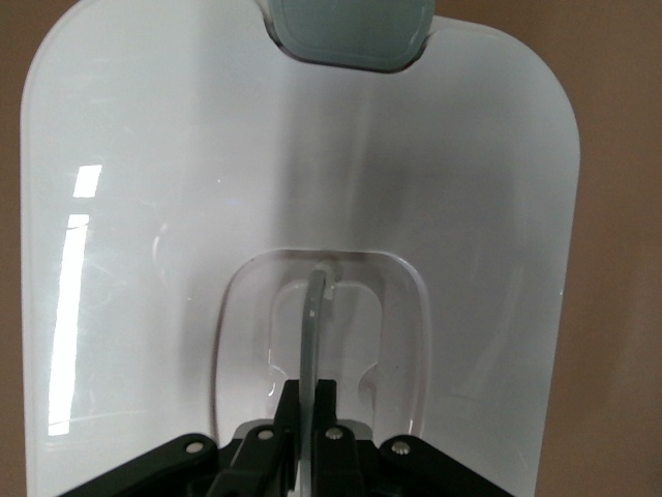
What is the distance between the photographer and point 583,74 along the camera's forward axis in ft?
1.03

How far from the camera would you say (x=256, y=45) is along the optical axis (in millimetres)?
159

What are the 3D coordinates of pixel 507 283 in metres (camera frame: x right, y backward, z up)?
(0.085, -0.197, -0.015)

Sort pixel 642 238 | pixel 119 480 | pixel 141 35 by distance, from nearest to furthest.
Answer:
1. pixel 119 480
2. pixel 141 35
3. pixel 642 238

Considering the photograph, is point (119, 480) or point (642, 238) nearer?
point (119, 480)

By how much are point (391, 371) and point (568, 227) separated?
0.11 m

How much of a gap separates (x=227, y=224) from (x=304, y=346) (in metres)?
0.06

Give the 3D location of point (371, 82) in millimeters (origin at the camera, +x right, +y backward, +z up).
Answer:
(16, -169, 72)

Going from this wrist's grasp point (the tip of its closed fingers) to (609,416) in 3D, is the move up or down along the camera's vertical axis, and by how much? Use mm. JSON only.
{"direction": "down", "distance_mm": 98}

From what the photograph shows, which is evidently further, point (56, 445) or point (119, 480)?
point (56, 445)

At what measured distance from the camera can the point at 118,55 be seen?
0.15 metres

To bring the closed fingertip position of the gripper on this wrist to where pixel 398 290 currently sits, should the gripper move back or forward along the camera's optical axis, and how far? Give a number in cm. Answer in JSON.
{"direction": "forward", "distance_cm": 2.4}

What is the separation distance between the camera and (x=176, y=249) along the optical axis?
170 mm

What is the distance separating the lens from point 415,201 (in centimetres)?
18.3

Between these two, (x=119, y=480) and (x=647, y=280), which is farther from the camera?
(x=647, y=280)

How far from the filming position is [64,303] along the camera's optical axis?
162mm

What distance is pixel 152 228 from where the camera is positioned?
16.7cm

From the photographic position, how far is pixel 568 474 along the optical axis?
39.3 centimetres

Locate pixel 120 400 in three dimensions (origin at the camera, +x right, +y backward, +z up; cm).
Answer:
(-9.2, -17.0, -6.3)

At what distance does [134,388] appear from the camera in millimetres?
172

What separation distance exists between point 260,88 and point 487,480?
0.15 meters

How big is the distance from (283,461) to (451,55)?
169 millimetres

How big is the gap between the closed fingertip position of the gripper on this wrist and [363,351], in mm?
38

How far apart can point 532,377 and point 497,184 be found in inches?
3.99

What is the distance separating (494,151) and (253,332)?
13.8 centimetres

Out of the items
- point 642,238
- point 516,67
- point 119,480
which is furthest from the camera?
point 642,238

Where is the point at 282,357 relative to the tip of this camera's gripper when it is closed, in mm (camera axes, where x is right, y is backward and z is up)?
(-13, -16, 15)
